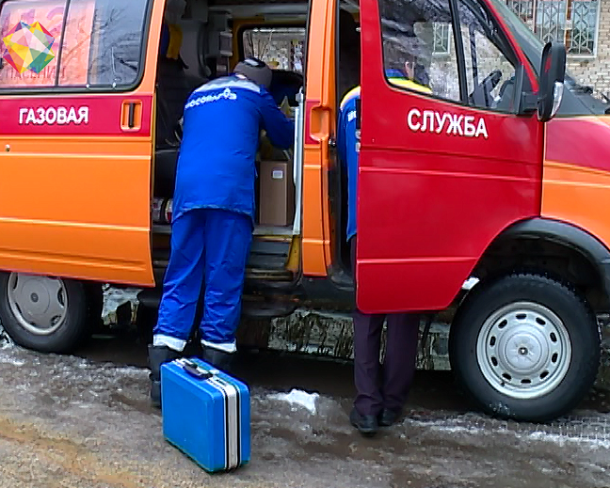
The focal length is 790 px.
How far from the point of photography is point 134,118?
460 centimetres

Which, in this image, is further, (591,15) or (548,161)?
(591,15)

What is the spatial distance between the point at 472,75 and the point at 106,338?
334 cm

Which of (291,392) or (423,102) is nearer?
(423,102)

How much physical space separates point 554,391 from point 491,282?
662 mm

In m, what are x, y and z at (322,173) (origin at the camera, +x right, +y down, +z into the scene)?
(0.09, -0.37, 4.17)

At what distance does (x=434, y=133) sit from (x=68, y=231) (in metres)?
2.31

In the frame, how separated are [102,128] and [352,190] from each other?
159 centimetres

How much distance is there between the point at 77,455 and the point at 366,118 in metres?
2.14

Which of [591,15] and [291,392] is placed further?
[591,15]

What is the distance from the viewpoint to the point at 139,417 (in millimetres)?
4340

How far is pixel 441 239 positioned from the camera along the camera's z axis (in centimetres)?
401

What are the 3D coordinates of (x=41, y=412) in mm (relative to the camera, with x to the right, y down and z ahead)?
(-1468, 940, 4404)

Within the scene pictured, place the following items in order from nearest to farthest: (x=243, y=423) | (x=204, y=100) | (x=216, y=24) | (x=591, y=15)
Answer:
1. (x=243, y=423)
2. (x=204, y=100)
3. (x=216, y=24)
4. (x=591, y=15)

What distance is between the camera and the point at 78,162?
4.74 metres

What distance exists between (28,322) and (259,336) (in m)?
1.62

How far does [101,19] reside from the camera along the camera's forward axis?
15.7 ft

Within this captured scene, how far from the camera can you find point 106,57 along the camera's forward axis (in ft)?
15.6

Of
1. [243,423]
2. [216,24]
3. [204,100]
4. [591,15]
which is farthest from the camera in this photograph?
[591,15]

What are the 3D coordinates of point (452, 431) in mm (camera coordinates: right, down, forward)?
(784, 997, 4225)

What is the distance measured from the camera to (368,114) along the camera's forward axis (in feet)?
12.2

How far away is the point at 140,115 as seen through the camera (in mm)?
4577

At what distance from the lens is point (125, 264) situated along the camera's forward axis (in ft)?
15.6
